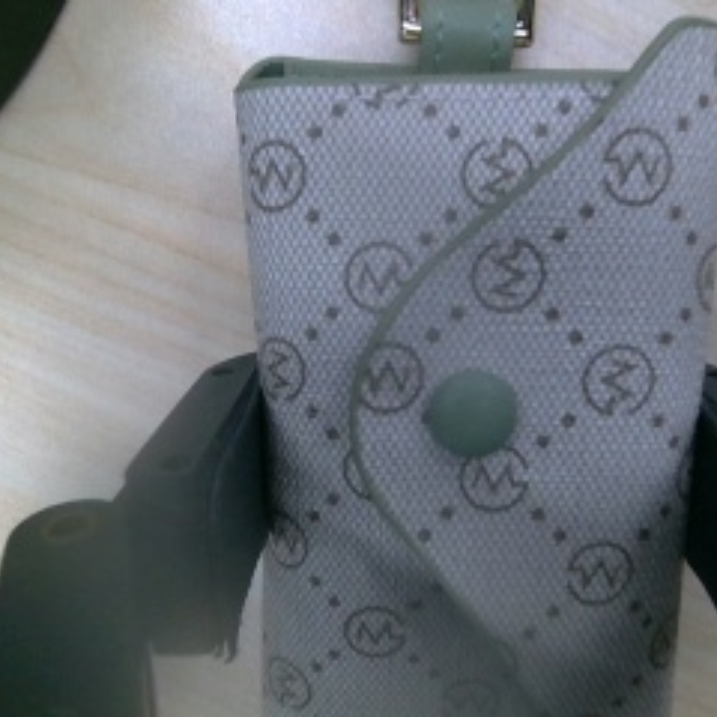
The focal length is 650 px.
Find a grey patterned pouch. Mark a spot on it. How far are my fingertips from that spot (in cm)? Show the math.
Where the fingertips would meet: pixel (453, 407), depth ≈ 11.2 cm
Grey patterned pouch: pixel (485, 207), depth ≈ 6.6 cm
Forward = object depth − fingertip depth = 6.6 − 11.2 = -4.6 cm
Right of the fingertips ≈ 0.0 cm
Down from the fingertips ≈ -2.4 cm
Distance = √(forward² + right² + down²) = √((-4.6)² + 0.0² + (-2.4)²) = 5.2 cm
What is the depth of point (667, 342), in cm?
6.6
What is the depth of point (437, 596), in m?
0.07
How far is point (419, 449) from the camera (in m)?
0.07
